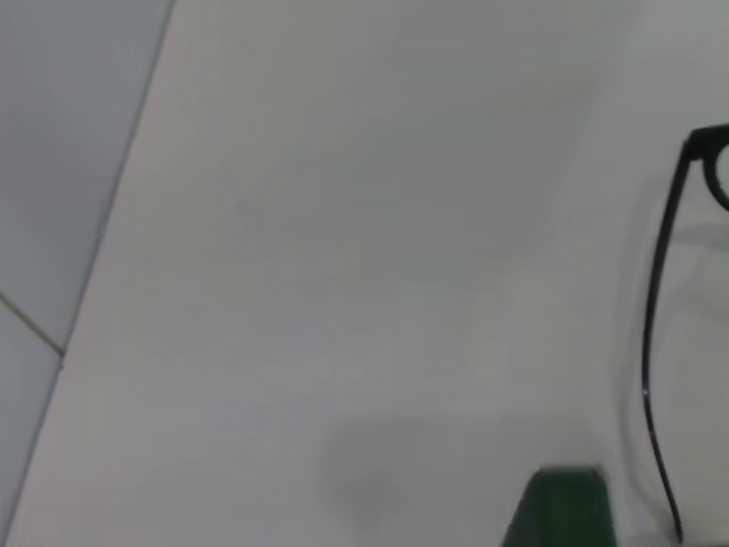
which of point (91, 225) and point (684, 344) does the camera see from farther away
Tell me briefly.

Point (91, 225).

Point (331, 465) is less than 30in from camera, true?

yes

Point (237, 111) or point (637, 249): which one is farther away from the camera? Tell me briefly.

Farther: point (237, 111)

